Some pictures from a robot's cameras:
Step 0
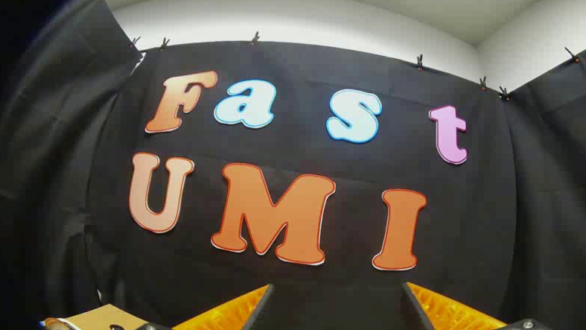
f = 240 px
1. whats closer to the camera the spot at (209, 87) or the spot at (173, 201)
Weighing the spot at (209, 87) against the spot at (173, 201) for camera distance, the nearer is the spot at (173, 201).
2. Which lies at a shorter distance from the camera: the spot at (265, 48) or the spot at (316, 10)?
The spot at (265, 48) and the spot at (316, 10) differ in depth, and the closer of them is the spot at (265, 48).
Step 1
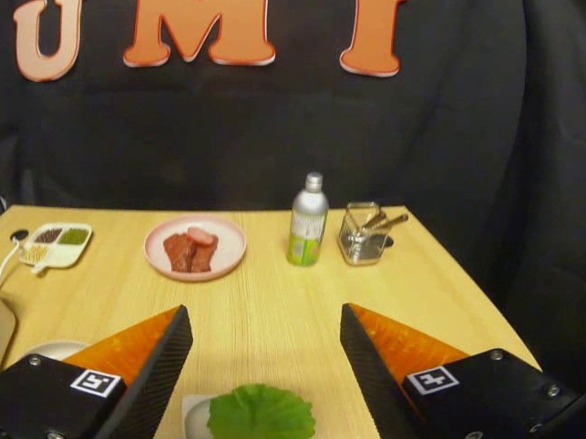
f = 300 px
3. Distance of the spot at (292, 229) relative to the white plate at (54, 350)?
distance from the white plate at (54, 350) to the spot at (292, 229) is roughly 44 centimeters
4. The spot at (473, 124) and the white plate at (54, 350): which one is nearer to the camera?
Depth-wise, of the spot at (473, 124) and the white plate at (54, 350), the nearer is the white plate at (54, 350).
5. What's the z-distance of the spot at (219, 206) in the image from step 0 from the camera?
The camera is separated from the spot at (219, 206) in the image from step 0 by 79 centimeters.
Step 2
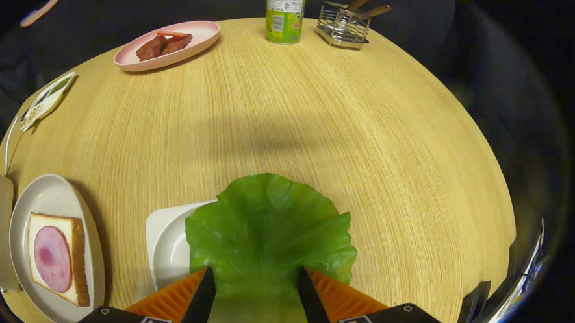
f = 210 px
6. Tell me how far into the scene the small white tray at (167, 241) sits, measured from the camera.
The distance from the camera to the small white tray at (167, 241) comes out to 14 centimeters.
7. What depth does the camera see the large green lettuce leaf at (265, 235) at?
The large green lettuce leaf at (265, 235) lies at roughly 15 centimeters from the camera.
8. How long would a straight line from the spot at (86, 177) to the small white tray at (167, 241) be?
distance from the spot at (86, 177) to the small white tray at (167, 241) is roughly 14 centimeters
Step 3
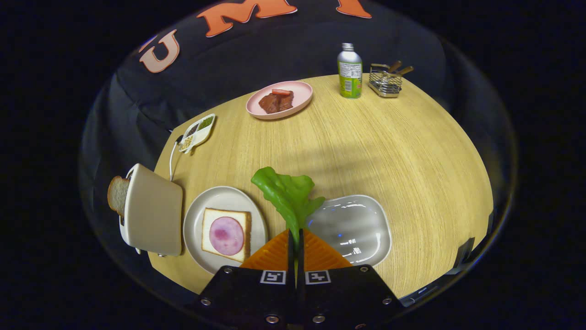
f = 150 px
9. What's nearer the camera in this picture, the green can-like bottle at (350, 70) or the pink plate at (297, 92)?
Depth-wise, of the green can-like bottle at (350, 70) and the pink plate at (297, 92), the nearer is the green can-like bottle.
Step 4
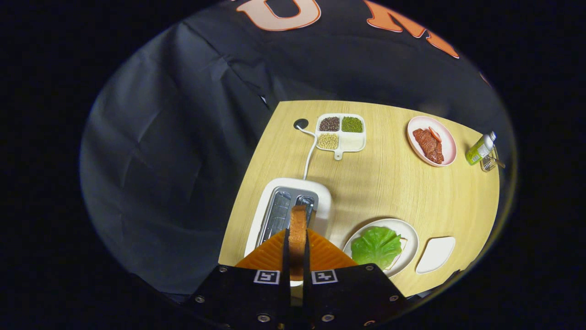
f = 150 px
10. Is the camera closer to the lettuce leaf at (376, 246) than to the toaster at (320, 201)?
No.
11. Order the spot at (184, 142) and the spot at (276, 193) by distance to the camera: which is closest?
When the spot at (184, 142) and the spot at (276, 193) are compared by distance to the camera, the closer is the spot at (276, 193).
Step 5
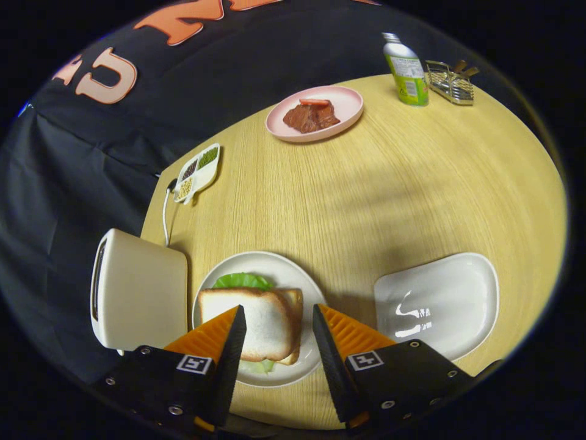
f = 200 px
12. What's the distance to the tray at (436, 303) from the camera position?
The tray at (436, 303) sits 15 centimeters from the camera.
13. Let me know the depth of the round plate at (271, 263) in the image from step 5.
The range from the camera to the round plate at (271, 263) in the image from step 5 is 24 centimeters.
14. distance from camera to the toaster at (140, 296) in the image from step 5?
The range from the camera to the toaster at (140, 296) in the image from step 5 is 21 centimeters.
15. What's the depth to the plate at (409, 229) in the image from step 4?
The plate at (409, 229) in the image from step 4 lies at roughly 26 centimeters from the camera.
